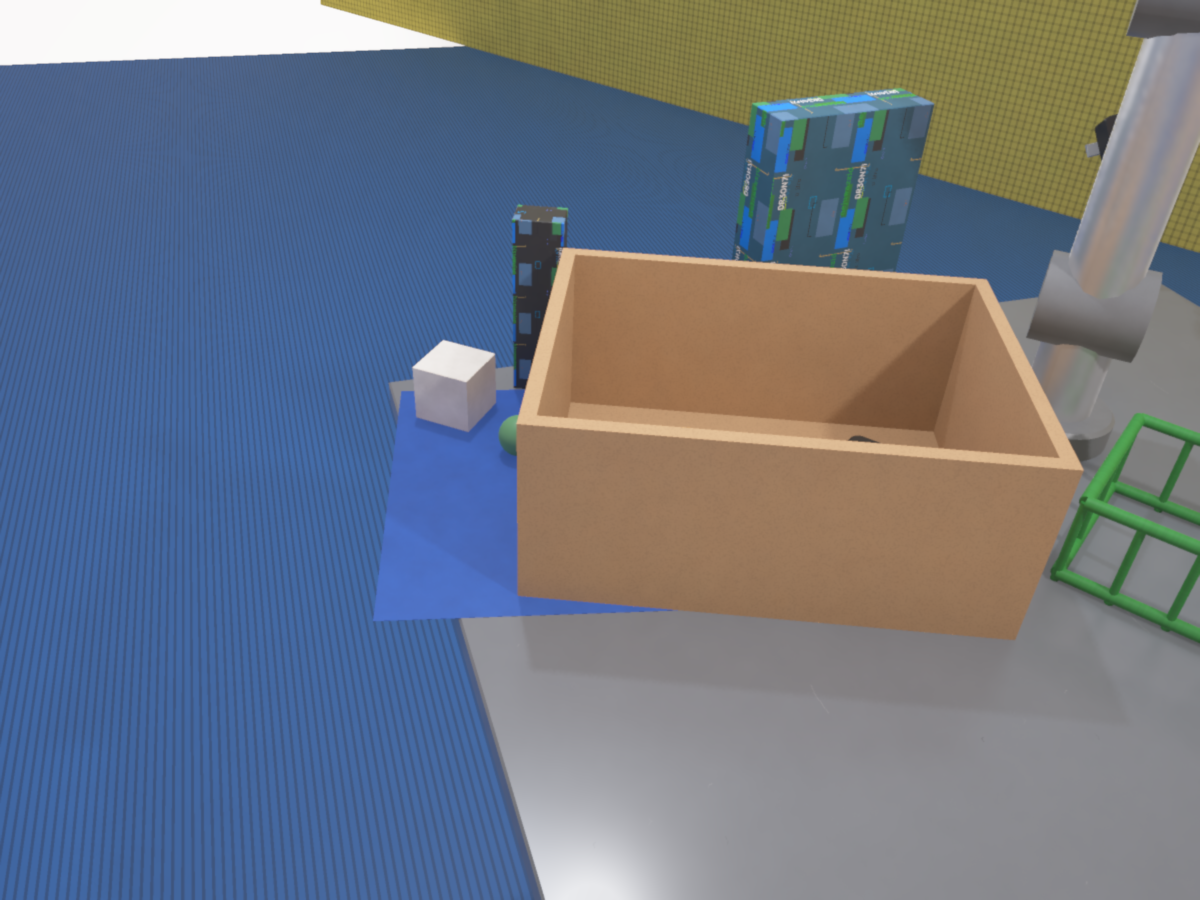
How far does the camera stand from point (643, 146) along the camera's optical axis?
13.175ft

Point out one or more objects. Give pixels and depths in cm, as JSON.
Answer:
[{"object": "cube", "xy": [455, 385], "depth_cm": 98.2}]

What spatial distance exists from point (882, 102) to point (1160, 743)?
62.5cm

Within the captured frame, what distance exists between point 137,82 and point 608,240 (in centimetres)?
249.9

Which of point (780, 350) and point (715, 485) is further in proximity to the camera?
point (780, 350)

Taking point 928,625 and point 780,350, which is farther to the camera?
point 780,350

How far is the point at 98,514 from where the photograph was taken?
2.084m

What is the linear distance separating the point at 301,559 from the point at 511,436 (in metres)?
1.184

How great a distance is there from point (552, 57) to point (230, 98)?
147.5cm

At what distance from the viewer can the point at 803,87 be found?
4045mm

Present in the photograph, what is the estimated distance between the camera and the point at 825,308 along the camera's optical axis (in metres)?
0.969

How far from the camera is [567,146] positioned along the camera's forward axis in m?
3.979

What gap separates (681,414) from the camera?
1.046 meters

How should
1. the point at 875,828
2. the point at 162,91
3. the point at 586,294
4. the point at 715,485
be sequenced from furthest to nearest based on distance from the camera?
the point at 162,91
the point at 586,294
the point at 715,485
the point at 875,828

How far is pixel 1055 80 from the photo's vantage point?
345.1 centimetres

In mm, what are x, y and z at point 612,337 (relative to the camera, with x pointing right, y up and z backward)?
(12, 112, -1006)

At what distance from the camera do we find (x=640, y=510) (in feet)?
2.502

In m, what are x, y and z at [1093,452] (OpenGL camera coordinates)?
(0.490, -0.002, -1.006)
